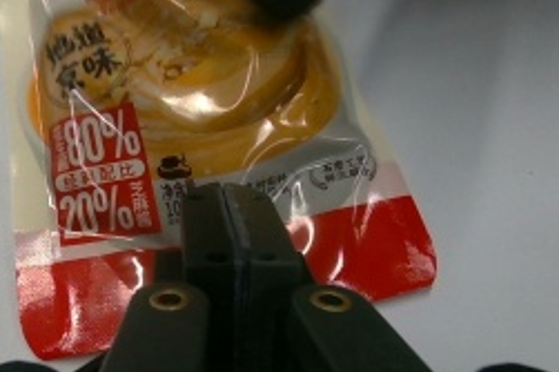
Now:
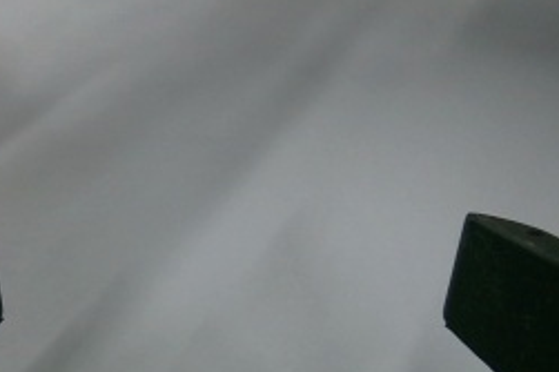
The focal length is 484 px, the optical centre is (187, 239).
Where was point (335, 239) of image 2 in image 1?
out of view
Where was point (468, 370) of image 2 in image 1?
out of view
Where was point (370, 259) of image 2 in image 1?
out of view
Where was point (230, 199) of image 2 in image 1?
out of view
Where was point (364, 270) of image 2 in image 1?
out of view
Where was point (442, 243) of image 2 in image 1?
out of view
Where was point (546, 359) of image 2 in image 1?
on the gripper
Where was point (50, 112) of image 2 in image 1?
out of view
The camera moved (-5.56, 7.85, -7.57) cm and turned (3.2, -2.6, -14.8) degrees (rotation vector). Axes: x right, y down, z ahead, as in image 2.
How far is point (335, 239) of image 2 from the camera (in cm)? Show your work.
Same point in image 1: out of view, so can't triangulate
Estimated depth ≈ 15.2 cm
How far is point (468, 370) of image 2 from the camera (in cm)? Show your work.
Same point in image 1: out of view, so can't triangulate
Estimated depth ≈ 13.5 cm
